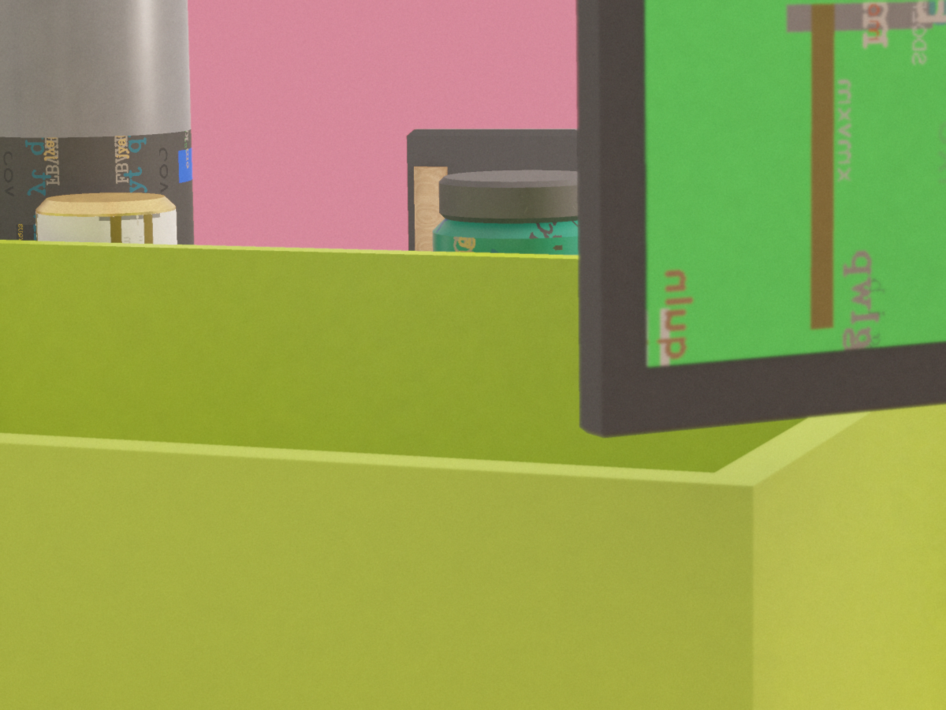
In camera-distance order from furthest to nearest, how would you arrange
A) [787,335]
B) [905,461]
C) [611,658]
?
[905,461], [611,658], [787,335]

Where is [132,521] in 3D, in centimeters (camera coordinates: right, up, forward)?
(-7.2, -3.5, 59.7)

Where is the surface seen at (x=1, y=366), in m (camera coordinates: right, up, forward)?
(-0.176, -0.004, 1.058)

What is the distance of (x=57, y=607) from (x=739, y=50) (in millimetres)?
210

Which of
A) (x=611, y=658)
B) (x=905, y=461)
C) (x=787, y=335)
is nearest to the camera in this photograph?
(x=787, y=335)

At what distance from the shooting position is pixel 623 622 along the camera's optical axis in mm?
559

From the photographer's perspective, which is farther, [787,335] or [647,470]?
[647,470]

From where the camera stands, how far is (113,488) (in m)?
0.598

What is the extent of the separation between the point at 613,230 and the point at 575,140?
5.880 ft

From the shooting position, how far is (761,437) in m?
0.951

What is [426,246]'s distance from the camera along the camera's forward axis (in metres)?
2.296

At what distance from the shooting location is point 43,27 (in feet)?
3.625

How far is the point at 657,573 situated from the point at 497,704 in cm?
4.5

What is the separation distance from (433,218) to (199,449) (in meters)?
1.702

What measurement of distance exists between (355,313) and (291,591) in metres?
0.420

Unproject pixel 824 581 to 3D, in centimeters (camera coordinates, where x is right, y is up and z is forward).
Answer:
(7.4, -4.8, 59.9)

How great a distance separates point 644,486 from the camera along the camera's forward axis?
1.816 ft

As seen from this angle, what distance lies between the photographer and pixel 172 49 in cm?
113.0

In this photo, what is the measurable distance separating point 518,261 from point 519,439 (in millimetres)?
62

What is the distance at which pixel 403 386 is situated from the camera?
998 mm

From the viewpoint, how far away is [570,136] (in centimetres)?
226.6

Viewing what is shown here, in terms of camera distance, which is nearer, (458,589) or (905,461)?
(458,589)
